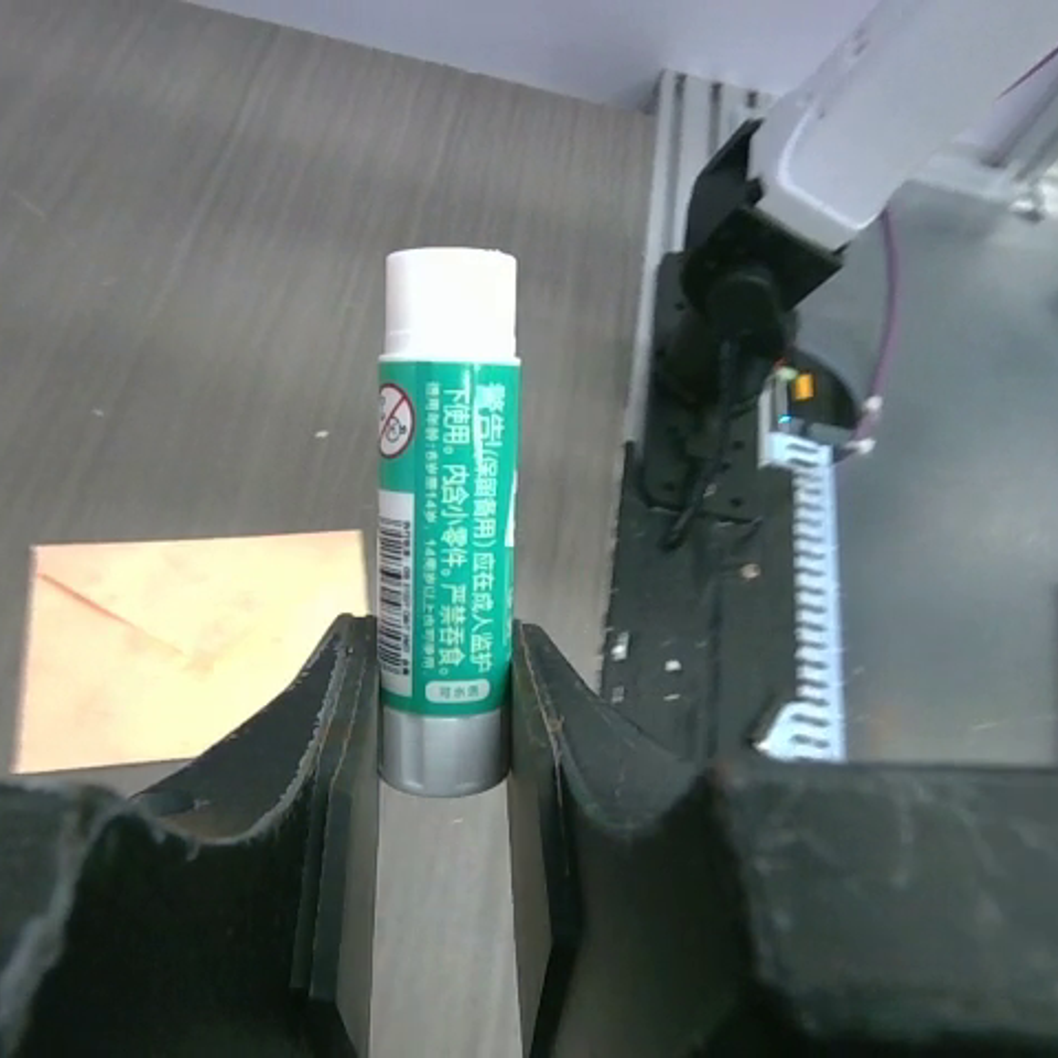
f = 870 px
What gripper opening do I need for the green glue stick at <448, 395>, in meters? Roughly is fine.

0.02 meters.

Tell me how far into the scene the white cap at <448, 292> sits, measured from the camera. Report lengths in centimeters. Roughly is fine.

11 centimeters.

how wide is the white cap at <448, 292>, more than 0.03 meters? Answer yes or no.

No.

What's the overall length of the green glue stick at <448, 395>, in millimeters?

73 millimeters.

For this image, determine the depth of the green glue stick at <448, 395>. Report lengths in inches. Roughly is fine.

4 inches.

